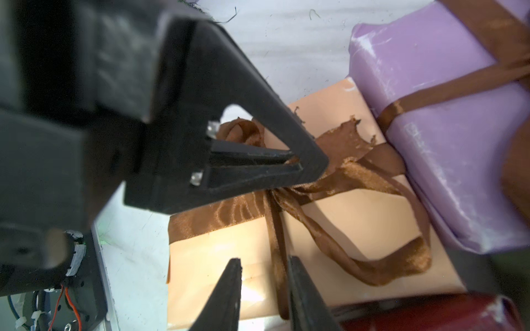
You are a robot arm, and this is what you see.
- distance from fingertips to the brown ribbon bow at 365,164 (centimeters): 7.8
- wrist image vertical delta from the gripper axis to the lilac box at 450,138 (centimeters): 5.6 up
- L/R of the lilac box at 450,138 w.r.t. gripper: right
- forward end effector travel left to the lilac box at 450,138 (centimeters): 2.5
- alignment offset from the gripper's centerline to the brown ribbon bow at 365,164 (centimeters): 5.9 right, then 3.9 up
